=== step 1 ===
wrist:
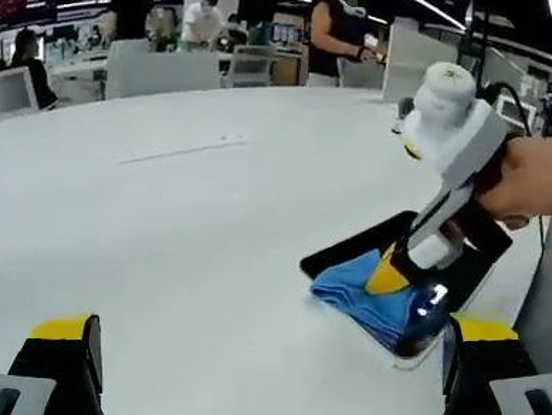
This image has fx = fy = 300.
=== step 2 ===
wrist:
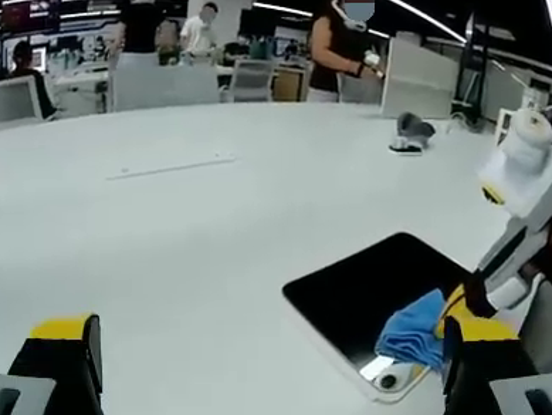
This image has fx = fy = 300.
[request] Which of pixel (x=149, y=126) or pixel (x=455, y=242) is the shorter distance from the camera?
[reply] pixel (x=455, y=242)
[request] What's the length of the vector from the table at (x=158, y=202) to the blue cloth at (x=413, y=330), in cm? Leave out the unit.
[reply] 39.6
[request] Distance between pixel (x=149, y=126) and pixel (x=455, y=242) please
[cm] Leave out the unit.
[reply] 84.9
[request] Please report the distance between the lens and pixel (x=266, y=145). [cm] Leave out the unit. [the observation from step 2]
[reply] 74.4
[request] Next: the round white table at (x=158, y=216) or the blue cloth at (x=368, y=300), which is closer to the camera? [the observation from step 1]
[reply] blue cloth
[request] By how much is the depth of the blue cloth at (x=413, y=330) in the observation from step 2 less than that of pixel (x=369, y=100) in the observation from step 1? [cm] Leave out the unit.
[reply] 103.7
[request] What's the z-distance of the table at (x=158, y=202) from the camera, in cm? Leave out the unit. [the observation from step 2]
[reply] 45.0
